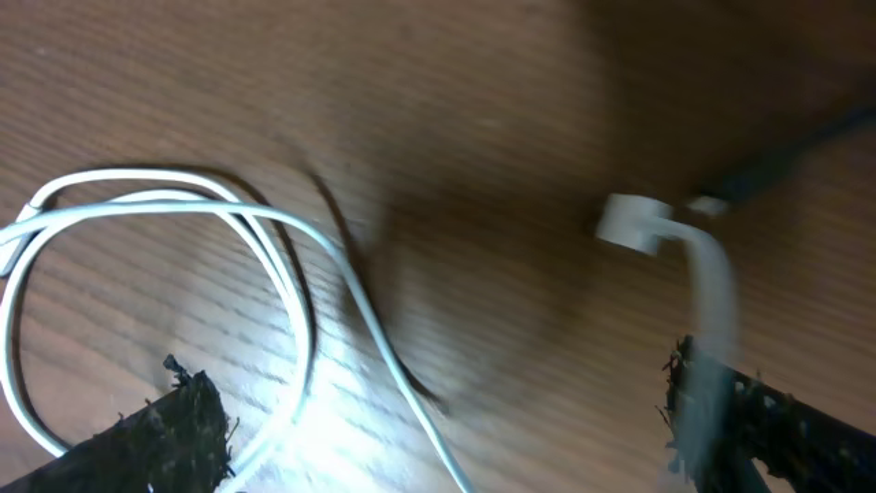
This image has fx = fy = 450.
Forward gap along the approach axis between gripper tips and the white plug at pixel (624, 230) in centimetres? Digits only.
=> 5.8
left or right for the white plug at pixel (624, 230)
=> right
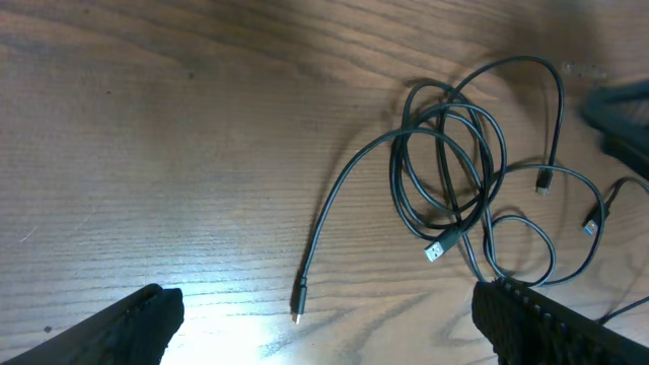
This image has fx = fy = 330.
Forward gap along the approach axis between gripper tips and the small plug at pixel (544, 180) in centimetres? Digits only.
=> 24.4
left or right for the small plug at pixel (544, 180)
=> right
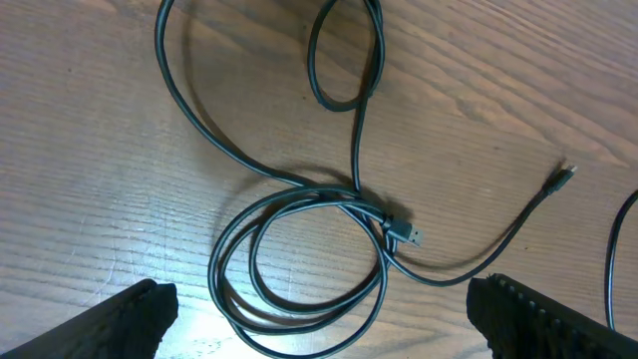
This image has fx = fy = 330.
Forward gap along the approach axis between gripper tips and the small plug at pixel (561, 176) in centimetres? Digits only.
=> 19.0
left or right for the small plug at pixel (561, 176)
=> right
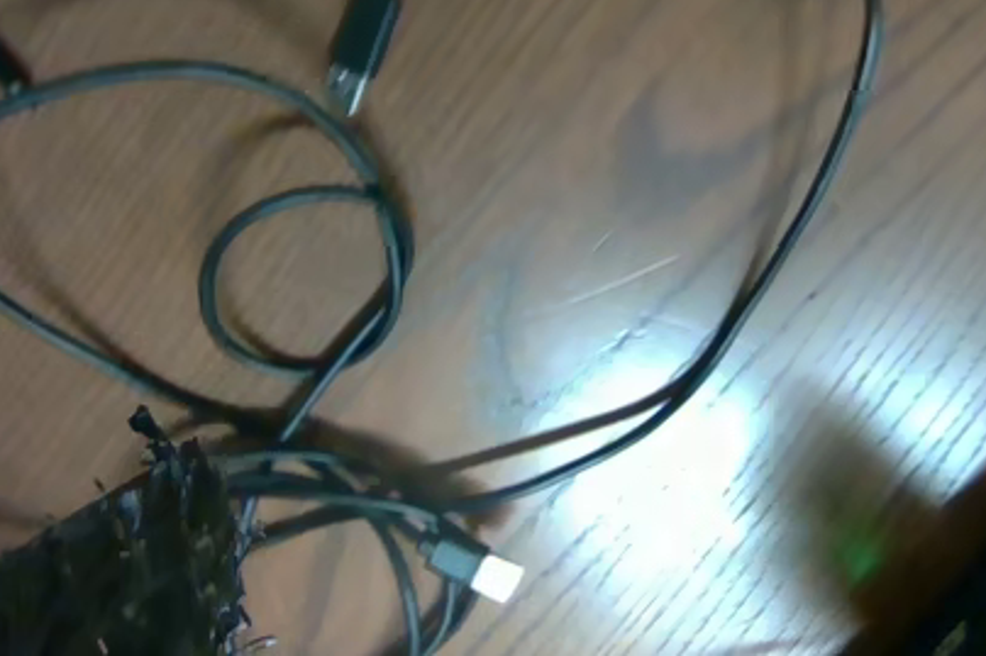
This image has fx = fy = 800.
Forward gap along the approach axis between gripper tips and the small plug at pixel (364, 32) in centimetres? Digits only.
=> 18.0
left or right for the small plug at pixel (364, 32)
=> left
